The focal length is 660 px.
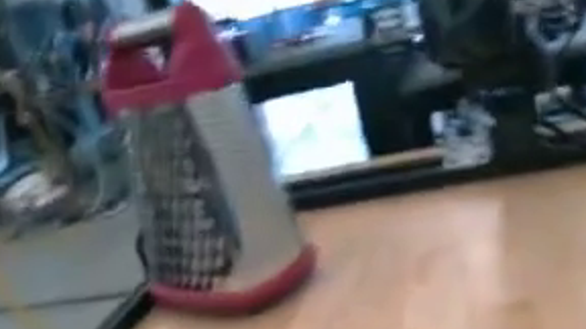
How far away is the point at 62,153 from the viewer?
4.160 meters

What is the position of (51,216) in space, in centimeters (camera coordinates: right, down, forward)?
(-148.4, 33.0, 411.3)

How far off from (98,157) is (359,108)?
3441mm

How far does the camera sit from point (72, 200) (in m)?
4.150

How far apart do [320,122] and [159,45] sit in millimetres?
561

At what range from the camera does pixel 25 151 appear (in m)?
4.208

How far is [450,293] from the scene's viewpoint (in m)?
0.483

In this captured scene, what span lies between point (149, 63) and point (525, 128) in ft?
1.274

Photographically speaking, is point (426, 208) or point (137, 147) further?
point (426, 208)

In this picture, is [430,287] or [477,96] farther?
[477,96]

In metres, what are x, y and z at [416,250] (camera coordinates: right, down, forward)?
(0.109, 0.077, 0.571)

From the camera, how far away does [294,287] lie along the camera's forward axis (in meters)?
0.562

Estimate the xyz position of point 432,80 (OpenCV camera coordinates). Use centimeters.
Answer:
(21.2, -12.5, 101.3)

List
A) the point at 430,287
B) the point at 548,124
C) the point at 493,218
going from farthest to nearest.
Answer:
the point at 548,124 → the point at 493,218 → the point at 430,287

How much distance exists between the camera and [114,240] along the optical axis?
11.313 feet

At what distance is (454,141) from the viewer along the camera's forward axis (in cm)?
77.0

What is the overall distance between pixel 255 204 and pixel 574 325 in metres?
0.273

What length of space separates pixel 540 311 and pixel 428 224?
0.202 meters

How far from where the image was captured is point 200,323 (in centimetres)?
54.4

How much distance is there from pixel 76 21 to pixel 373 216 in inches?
186.49

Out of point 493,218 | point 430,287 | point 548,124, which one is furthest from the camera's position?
point 548,124

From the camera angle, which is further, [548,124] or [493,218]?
[548,124]

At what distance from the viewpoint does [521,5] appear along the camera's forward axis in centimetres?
55.6
